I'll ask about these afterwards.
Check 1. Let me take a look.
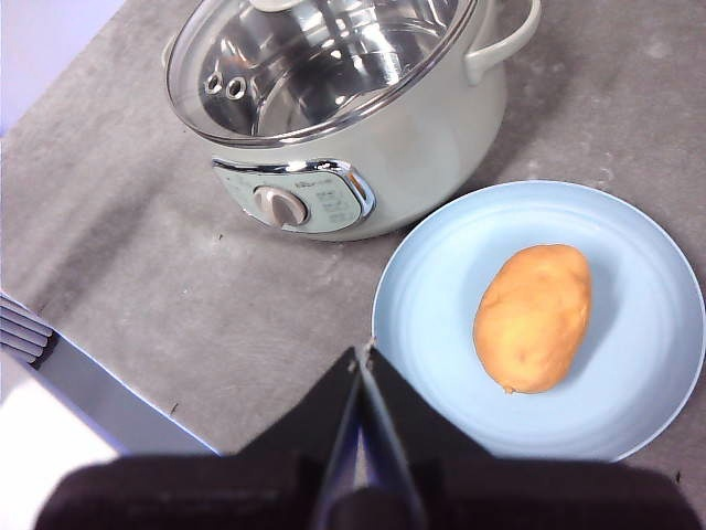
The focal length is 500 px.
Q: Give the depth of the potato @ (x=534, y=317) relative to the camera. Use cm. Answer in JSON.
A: {"estimate_cm": 28.1}
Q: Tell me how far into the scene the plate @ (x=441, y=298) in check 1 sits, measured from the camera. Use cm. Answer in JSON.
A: {"estimate_cm": 36.6}
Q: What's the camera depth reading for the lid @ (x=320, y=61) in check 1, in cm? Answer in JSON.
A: {"estimate_cm": 46.7}
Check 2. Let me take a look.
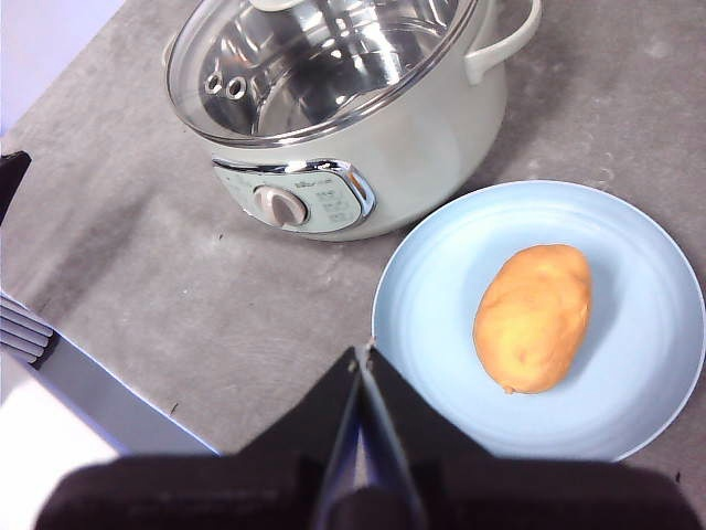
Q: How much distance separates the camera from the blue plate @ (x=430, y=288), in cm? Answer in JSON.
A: {"estimate_cm": 37.3}
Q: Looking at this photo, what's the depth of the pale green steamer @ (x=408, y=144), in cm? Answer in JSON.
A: {"estimate_cm": 32.6}
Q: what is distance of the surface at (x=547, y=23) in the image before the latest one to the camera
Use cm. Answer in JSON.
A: {"estimate_cm": 47.0}
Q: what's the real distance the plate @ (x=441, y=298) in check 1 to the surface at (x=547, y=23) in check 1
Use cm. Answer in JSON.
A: {"estimate_cm": 29.6}
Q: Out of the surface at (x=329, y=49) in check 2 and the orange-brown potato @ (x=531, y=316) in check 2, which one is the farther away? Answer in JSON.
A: {"estimate": "surface at (x=329, y=49) in check 2"}
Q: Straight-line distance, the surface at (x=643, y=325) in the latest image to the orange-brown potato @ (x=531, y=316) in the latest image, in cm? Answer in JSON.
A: {"estimate_cm": 8.6}
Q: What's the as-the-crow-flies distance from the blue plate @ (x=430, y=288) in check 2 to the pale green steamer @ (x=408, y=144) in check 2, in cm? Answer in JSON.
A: {"estimate_cm": 10.8}
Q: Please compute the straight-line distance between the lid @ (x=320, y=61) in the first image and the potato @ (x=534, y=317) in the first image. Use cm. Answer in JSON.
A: {"estimate_cm": 31.9}
